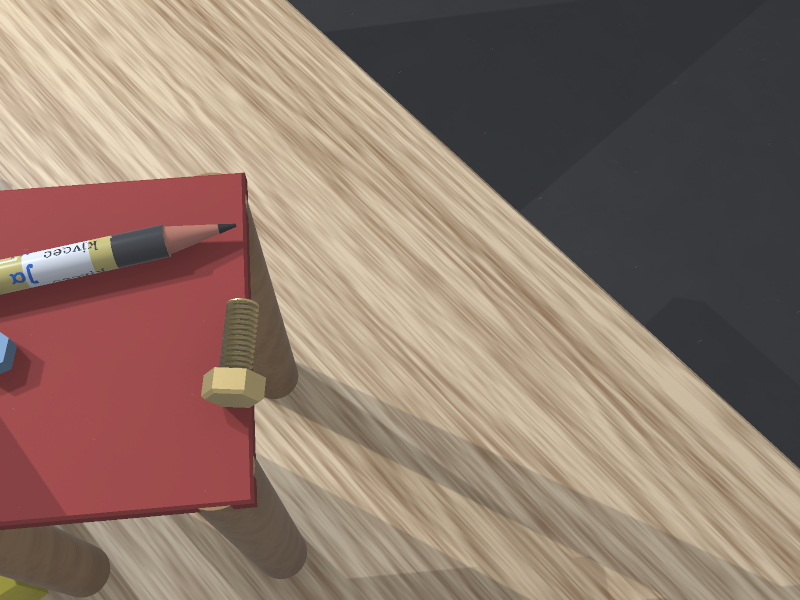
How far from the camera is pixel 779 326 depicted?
1191mm

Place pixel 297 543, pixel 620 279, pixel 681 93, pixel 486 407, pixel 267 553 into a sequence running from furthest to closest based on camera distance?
pixel 681 93 → pixel 620 279 → pixel 486 407 → pixel 297 543 → pixel 267 553

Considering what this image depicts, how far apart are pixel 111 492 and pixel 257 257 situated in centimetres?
10.0

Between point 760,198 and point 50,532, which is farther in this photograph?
point 760,198

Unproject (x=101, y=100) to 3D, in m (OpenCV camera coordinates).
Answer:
(-0.170, -0.114, 0.524)

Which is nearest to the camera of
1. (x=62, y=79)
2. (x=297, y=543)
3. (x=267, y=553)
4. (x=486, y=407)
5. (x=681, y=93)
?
(x=267, y=553)

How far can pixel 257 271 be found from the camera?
0.330m

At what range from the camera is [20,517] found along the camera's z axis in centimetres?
25.6

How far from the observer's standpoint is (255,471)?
0.264 metres

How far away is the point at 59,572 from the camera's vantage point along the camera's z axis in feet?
1.200

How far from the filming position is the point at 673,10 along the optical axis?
1389mm

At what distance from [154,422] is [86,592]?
18.5 centimetres

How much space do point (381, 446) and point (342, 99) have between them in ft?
0.667

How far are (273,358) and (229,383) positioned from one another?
0.493 ft

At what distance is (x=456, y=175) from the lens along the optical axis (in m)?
0.507

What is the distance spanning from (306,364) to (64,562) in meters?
0.149

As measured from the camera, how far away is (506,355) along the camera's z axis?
18.35 inches

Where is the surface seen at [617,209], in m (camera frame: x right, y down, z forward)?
(0.298, -0.124, 1.256)

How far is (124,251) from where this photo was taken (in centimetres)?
27.8

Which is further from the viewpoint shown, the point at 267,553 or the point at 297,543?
the point at 297,543

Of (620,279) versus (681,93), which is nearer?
(620,279)

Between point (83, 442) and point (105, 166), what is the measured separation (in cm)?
27.8

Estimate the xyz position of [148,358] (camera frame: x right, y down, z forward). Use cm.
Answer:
(-7.5, 1.7, 27.4)
